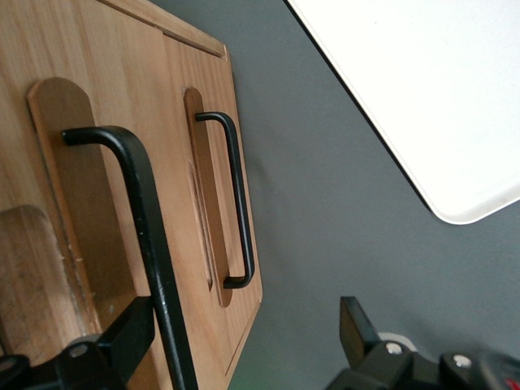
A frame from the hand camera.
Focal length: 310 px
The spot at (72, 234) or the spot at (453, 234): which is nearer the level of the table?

The spot at (453, 234) is lower.

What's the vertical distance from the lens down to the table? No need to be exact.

It's 40 cm up.

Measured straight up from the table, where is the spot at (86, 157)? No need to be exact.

Its height is 27 cm.

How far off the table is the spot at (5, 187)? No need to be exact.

Its height is 31 cm.

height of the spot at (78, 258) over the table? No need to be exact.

It's 29 cm up.

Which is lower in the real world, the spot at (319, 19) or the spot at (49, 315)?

The spot at (319, 19) is lower.

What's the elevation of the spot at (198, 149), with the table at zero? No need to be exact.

Its height is 15 cm.

